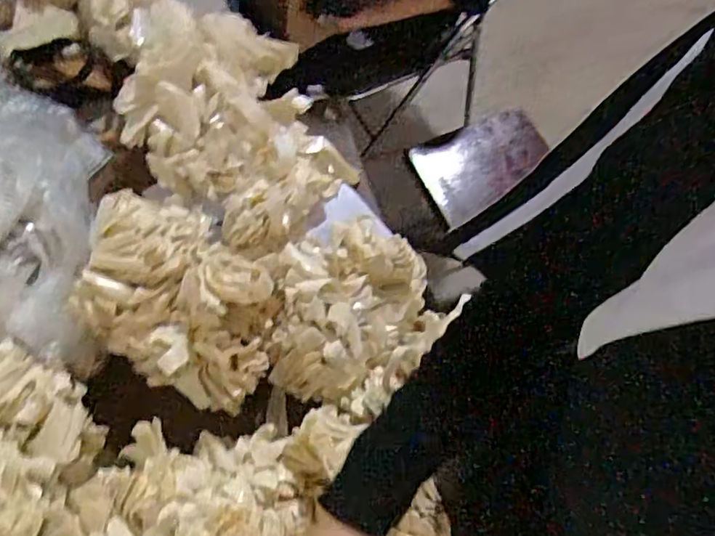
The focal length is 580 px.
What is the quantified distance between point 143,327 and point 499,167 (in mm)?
826

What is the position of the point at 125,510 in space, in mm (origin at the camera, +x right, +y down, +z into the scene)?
(-235, 246, 583)

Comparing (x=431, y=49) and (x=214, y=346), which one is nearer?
(x=214, y=346)

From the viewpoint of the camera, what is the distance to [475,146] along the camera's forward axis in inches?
49.84

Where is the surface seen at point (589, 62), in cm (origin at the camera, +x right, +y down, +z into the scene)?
(71.0, -63.0, 176.2)

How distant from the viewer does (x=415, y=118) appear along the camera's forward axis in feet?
5.305

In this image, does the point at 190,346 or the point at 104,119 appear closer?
the point at 190,346

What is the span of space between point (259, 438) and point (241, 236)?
241 millimetres

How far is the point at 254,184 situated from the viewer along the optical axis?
2.492 ft

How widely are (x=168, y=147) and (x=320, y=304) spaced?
0.341 meters

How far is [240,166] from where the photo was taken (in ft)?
2.814

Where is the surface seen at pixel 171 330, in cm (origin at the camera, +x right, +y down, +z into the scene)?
(-23.0, 7.7, 71.4)

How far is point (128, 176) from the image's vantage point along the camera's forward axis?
0.915m

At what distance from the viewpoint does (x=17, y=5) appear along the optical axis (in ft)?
3.017

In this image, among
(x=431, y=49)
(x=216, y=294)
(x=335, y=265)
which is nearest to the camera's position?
(x=216, y=294)

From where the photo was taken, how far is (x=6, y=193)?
0.703 m

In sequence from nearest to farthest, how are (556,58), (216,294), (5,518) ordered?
(5,518)
(216,294)
(556,58)

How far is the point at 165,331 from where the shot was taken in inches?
28.20

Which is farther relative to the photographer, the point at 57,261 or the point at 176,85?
the point at 176,85

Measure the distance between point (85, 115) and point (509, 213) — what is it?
0.751 meters

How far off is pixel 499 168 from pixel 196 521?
929 mm

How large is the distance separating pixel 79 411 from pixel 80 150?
1.291ft

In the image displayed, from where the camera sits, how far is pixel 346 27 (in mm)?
1237
